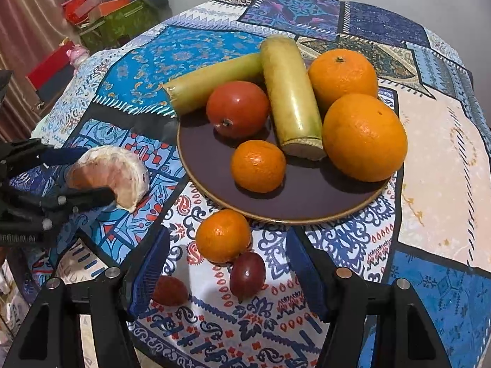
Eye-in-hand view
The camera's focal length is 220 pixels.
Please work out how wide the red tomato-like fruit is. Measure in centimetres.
5.1 centimetres

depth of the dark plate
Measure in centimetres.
14.4 centimetres

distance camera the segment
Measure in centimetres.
17.6 centimetres

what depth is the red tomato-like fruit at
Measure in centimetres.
15.7 centimetres

